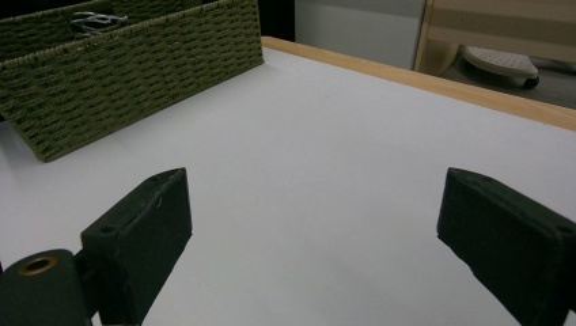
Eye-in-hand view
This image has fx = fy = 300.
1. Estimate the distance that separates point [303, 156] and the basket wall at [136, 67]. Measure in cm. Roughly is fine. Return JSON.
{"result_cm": 26}
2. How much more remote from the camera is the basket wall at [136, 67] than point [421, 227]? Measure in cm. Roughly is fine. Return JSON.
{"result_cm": 15}
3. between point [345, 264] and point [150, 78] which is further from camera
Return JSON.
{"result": "point [150, 78]"}
